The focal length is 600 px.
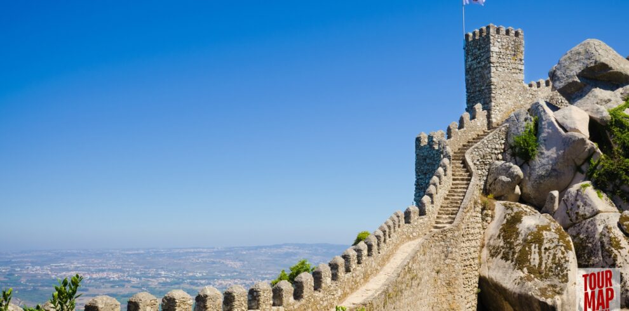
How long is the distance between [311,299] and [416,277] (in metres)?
5.59

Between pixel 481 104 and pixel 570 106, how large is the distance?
430cm

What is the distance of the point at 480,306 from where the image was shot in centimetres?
2103

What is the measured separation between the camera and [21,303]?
8.46m

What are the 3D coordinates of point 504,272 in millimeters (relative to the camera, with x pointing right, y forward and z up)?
(6382, 20234, -3931)

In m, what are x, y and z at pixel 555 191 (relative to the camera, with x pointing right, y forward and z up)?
(8.90, 22.27, -1.35)

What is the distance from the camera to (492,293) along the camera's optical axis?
2055 cm

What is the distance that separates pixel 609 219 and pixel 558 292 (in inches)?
146

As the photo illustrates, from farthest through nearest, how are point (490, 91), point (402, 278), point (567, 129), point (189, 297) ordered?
1. point (490, 91)
2. point (567, 129)
3. point (402, 278)
4. point (189, 297)

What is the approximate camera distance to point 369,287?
15562 mm

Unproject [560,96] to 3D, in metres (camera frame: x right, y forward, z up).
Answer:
(11.48, 28.14, 2.77)

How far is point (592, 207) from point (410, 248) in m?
7.27

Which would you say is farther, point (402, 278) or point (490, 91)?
point (490, 91)

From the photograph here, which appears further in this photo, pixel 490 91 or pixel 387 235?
pixel 490 91

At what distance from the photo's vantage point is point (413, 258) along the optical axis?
17719mm

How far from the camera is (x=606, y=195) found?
2145 cm

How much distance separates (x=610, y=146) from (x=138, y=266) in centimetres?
6587

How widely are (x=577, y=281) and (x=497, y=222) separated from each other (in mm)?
3680

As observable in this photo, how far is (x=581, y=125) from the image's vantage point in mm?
22984

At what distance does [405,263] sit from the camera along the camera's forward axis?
17.0 metres

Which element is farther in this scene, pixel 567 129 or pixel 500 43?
pixel 500 43

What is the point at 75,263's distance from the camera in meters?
67.9

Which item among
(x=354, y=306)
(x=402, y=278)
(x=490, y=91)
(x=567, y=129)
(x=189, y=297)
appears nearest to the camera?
(x=189, y=297)
